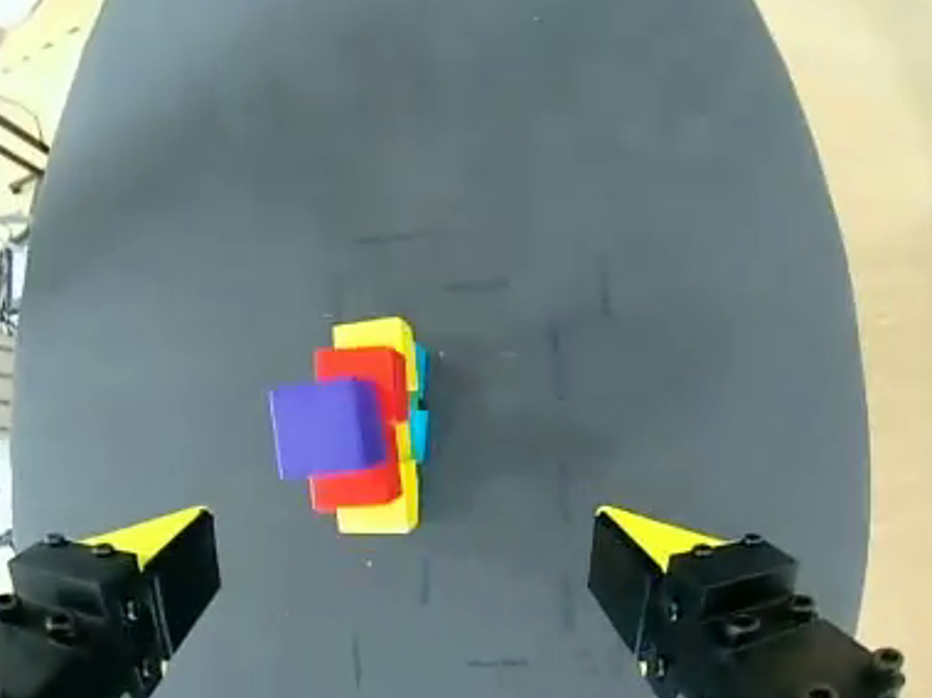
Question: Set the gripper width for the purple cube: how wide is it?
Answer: 1.4 inches

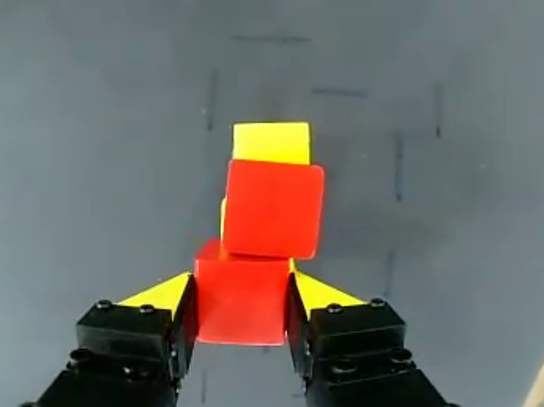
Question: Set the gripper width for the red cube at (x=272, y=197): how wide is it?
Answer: 1.1 inches

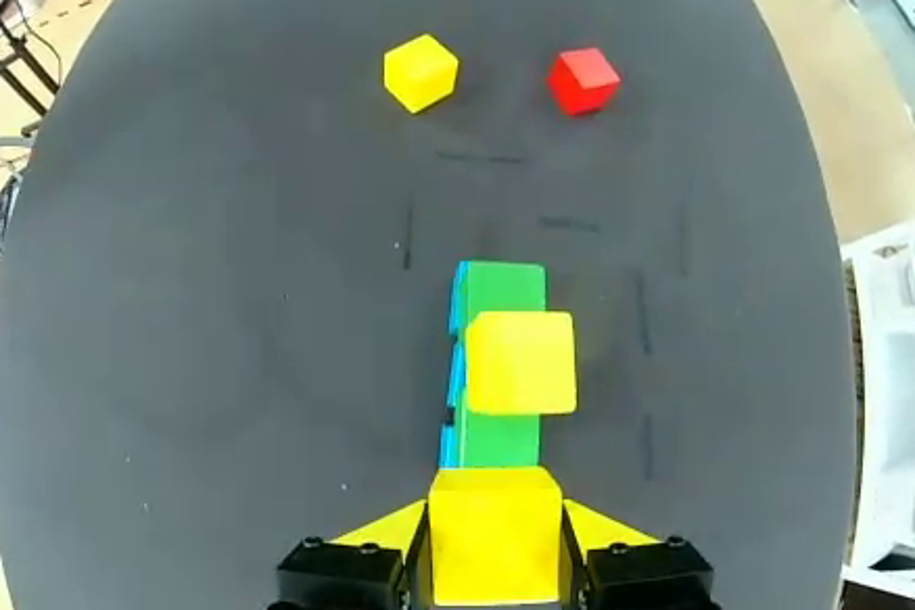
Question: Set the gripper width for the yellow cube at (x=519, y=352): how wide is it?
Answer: 1.3 inches

